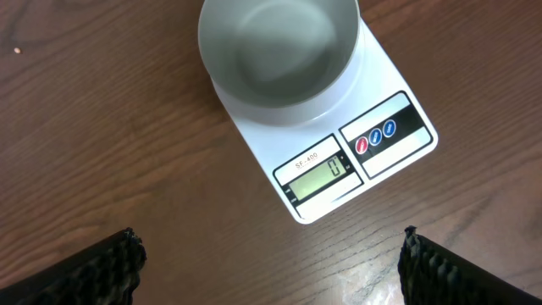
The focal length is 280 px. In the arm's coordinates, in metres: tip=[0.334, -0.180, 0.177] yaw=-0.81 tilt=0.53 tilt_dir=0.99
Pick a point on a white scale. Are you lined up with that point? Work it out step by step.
White scale: pixel (328, 156)
Spot straight below the gripper: (295, 199)
Offset right in the image ≈ 0.031 m
Offset up in the image ≈ 0.041 m
Image right, in the arm's axes = (cos(yaw), sin(yaw)) = (cos(-0.81), sin(-0.81)) = (0.689, -0.724)
Image up, in the arm's axes = (-sin(yaw), cos(yaw)) = (0.724, 0.689)
Move = offset right × image right + offset up × image up = 0.031 × (0.689, -0.724) + 0.041 × (0.724, 0.689) = (0.051, 0.006) m
Target = tip + move = (0.334, -0.180) + (0.051, 0.006) = (0.385, -0.174) m
Length of the move = √(0.051² + 0.006²) = 0.051 m
Lined up (within 0.02 m)? 0.051 ≥ 0.02, so no
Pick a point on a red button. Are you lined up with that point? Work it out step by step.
Red button: pixel (362, 143)
Spot straight below the gripper: (295, 199)
Offset right in the image ≈ 0.061 m
Offset up in the image ≈ 0.052 m
Image right, in the arm's axes = (cos(yaw), sin(yaw)) = (cos(-0.81), sin(-0.81)) = (0.689, -0.724)
Image up, in the arm's axes = (-sin(yaw), cos(yaw)) = (0.724, 0.689)
Move = offset right × image right + offset up × image up = 0.061 × (0.689, -0.724) + 0.052 × (0.724, 0.689) = (0.080, -0.008) m
Target = tip + move = (0.334, -0.180) + (0.080, -0.008) = (0.414, -0.188) m
Length of the move = √(0.080² + (-0.008)²) = 0.080 m
Lined up (within 0.02 m)? 0.080 ≥ 0.02, so no
